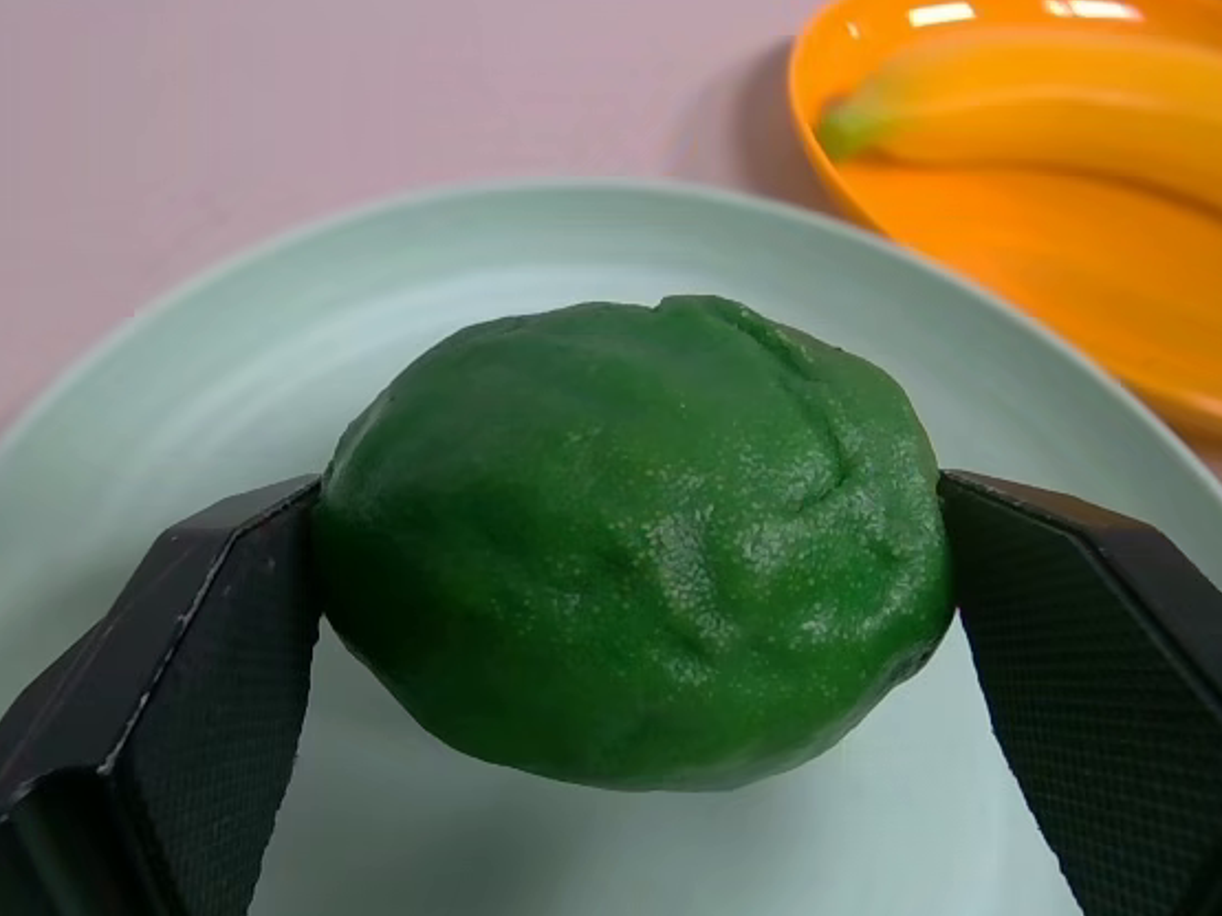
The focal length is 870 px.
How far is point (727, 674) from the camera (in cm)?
7.5
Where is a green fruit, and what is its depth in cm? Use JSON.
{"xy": [633, 549], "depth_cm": 7.5}
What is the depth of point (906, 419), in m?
0.095
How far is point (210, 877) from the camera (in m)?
0.068
